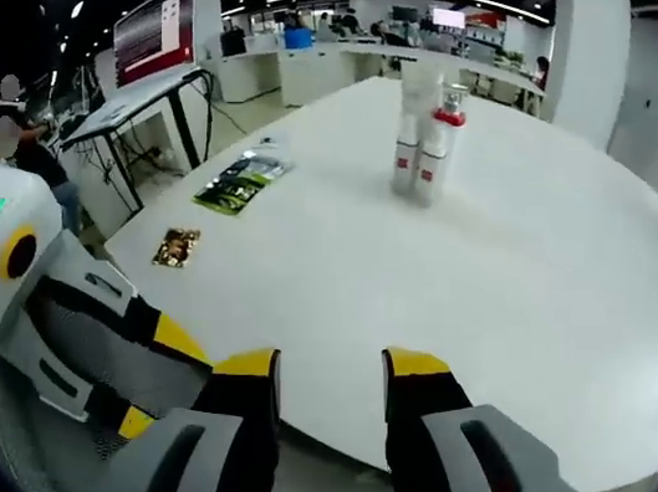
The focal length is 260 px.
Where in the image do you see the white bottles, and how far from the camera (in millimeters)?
[429,144], 286 millimeters

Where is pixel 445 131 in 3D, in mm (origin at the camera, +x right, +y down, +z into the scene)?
(145, -142, 281)

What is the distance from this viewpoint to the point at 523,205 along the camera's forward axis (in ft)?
1.13

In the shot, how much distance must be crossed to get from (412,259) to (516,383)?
0.18m

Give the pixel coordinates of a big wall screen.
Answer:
(154,32)

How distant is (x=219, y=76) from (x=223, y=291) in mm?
3927

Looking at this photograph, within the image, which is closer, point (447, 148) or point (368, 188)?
point (447, 148)

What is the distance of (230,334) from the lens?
23.2cm

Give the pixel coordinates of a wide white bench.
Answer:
(528, 277)

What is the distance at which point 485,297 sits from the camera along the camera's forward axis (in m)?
0.24

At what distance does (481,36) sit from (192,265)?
6093 millimetres

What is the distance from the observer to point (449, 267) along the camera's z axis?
0.901ft

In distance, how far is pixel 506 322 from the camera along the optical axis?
220 mm

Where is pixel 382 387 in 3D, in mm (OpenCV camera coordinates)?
(44, 118, 194)

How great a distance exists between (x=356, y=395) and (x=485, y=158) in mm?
498

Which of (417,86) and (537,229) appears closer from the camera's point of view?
(417,86)

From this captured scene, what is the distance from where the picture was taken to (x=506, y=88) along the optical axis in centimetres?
305.8

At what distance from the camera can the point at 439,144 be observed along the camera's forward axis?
28.4 cm

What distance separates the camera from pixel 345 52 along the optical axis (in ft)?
7.31

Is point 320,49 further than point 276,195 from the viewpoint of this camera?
Yes

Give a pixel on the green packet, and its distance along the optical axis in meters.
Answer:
(239,183), 0.401 meters
